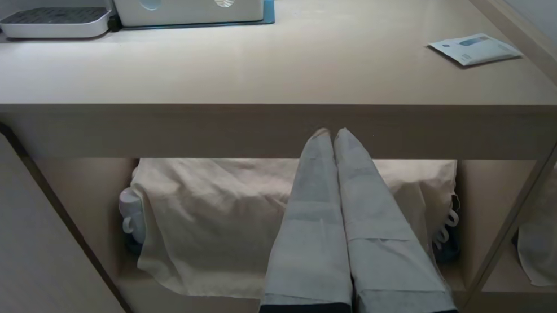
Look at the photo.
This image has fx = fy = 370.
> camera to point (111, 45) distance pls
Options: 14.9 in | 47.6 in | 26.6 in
26.6 in
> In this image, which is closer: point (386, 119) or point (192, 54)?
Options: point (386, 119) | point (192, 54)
point (386, 119)
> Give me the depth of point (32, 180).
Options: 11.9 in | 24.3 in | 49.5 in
24.3 in
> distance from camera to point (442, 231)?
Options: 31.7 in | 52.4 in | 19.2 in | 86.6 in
31.7 in
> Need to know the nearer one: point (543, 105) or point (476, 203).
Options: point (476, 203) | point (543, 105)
point (543, 105)
